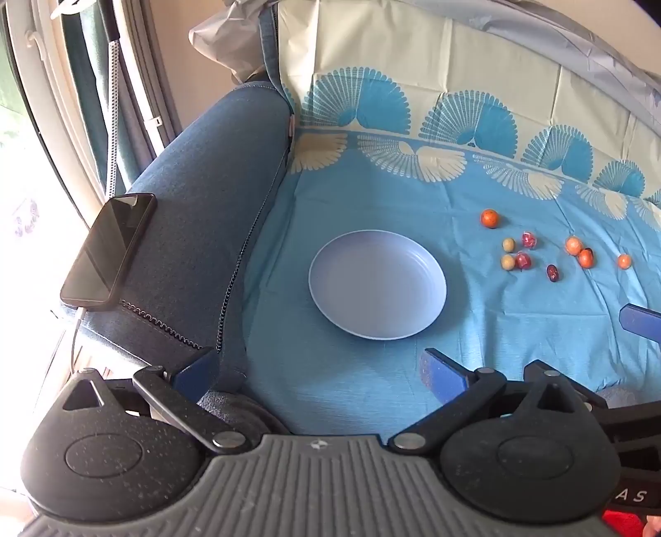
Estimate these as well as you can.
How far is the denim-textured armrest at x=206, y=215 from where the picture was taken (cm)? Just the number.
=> 36.6
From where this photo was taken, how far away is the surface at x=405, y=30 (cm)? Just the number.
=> 51.4
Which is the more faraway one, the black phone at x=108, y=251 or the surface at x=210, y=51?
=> surface at x=210, y=51
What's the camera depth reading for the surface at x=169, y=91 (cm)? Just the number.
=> 83.0
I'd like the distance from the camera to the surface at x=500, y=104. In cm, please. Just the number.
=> 58.4
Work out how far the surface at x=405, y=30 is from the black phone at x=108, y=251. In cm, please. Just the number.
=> 71.7
